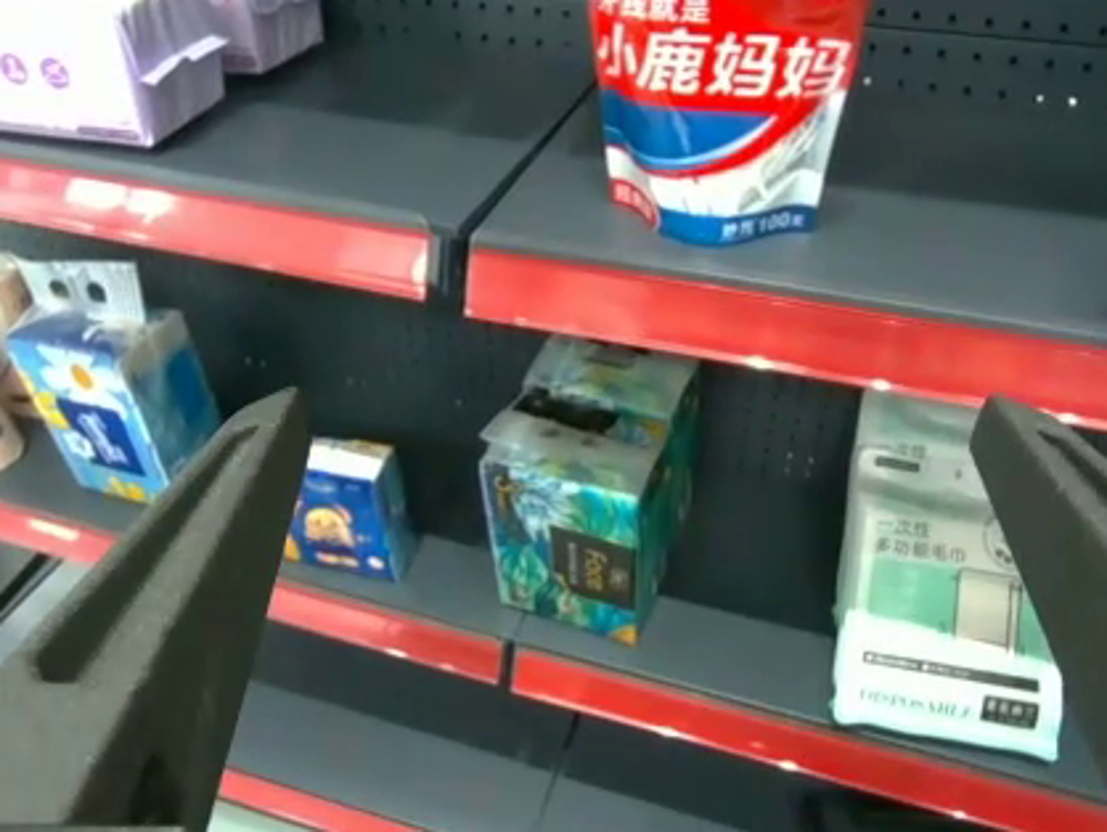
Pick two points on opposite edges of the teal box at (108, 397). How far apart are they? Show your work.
Actual size ~ 14.5 cm
Edge pixels: (48, 426), (196, 356)
Size in pixels = sqrt((196 - 48)**2 + (426 - 356)**2) = 164 px
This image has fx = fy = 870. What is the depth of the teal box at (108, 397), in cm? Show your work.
Depth = focal length * actual size / size in pixels = 870 * 14.5 / 164 = 76.9 cm
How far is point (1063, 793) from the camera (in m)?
0.663
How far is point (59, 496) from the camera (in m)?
0.829
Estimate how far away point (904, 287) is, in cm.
45.5
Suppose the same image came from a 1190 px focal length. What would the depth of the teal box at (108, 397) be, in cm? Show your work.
Depth = focal length * actual size / size in pixels = 1190 * 14.5 / 164 = 105.2 cm
